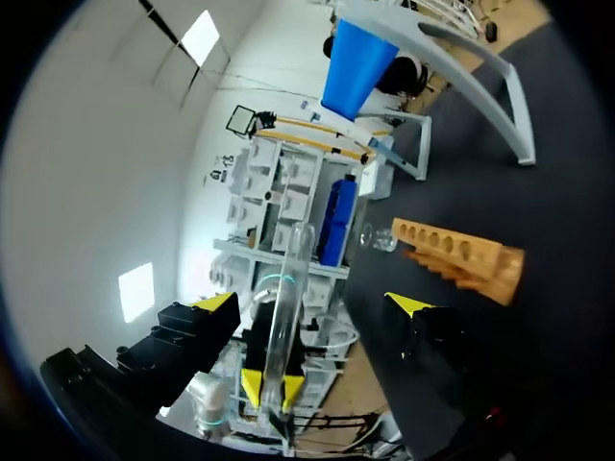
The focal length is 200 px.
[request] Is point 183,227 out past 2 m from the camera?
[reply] Yes
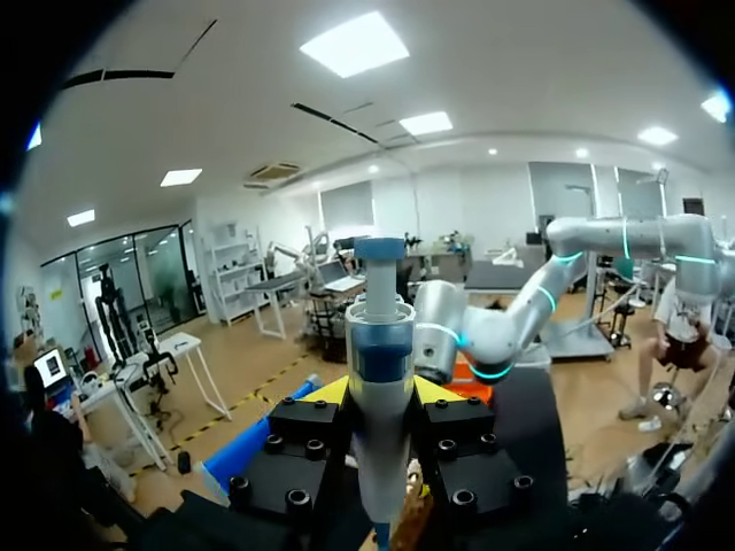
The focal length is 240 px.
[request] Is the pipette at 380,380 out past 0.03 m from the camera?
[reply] Yes
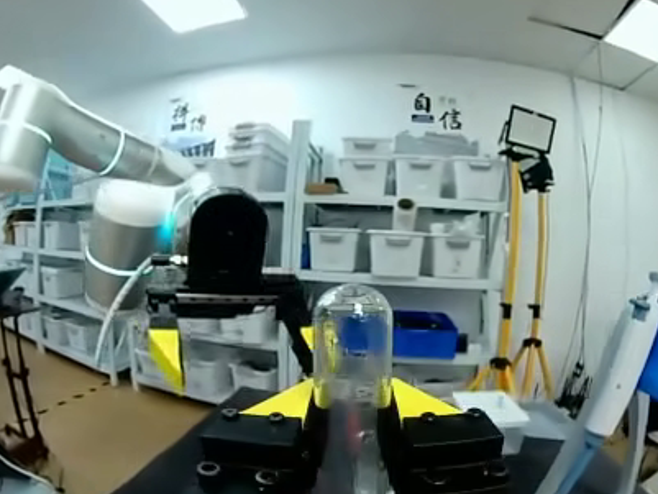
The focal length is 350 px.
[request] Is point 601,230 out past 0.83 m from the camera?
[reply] Yes
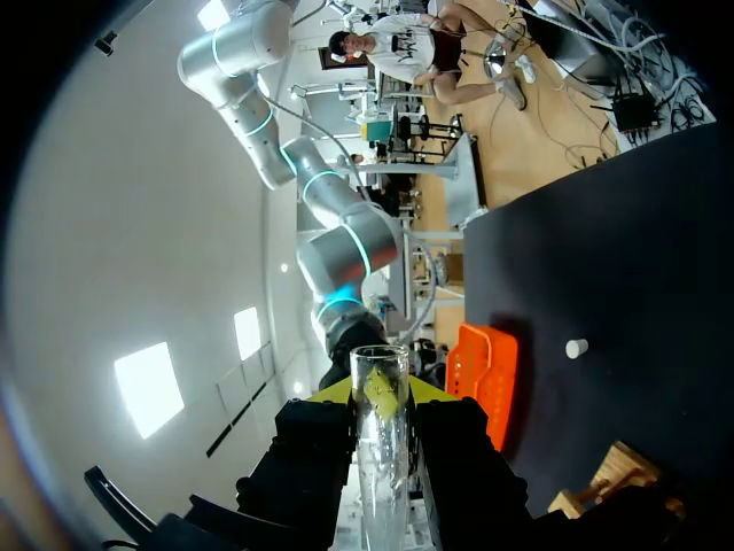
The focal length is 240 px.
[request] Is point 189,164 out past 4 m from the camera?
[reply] No
